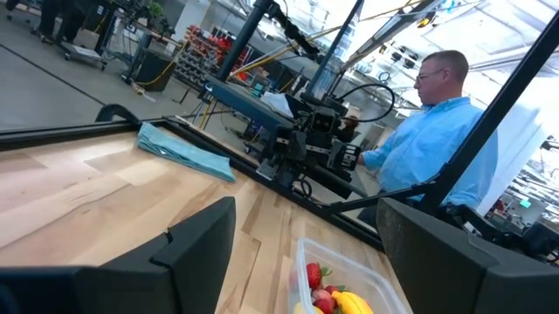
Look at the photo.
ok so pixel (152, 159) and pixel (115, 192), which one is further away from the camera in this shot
Pixel (152, 159)
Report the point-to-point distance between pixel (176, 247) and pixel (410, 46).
422.2 centimetres
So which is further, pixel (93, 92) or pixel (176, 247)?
Pixel (93, 92)
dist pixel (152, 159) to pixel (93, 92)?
254.8 centimetres
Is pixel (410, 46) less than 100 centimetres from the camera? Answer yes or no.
No
